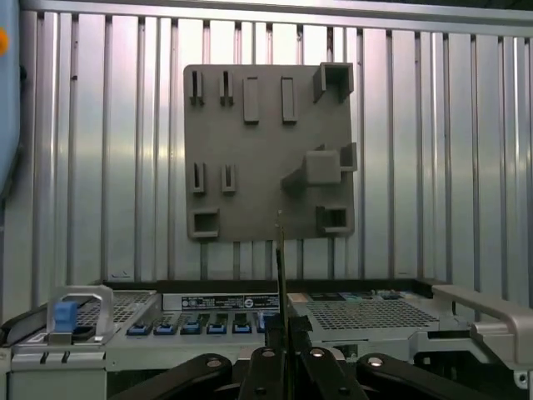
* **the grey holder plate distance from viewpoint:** 40.6 centimeters.
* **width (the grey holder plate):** 20.1 centimeters.
